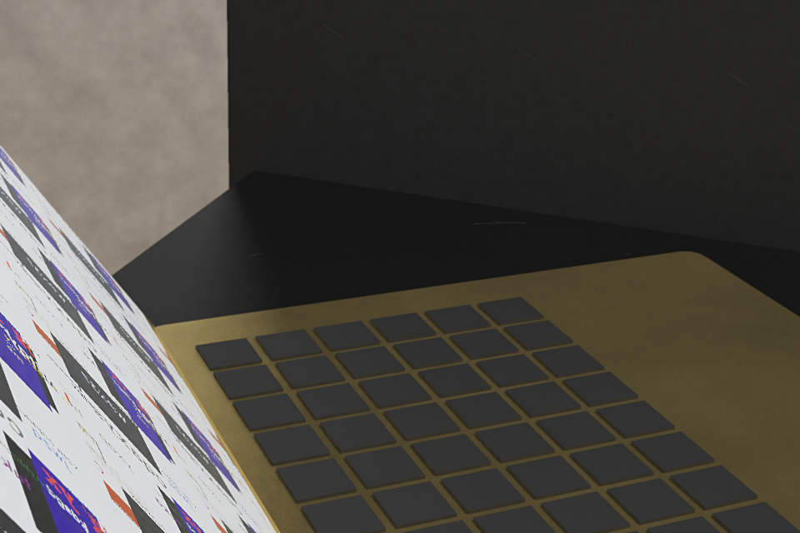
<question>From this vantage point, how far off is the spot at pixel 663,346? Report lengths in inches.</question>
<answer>18</answer>
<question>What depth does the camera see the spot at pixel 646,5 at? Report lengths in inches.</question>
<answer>21</answer>
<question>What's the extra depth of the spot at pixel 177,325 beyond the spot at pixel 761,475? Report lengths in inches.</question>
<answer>3</answer>
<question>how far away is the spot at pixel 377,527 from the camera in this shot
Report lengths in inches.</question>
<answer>14</answer>
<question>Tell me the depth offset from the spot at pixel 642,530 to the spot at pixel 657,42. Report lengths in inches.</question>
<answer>8</answer>
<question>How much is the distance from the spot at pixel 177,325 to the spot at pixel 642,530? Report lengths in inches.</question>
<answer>7</answer>
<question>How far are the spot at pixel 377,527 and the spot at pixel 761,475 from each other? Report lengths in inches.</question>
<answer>4</answer>
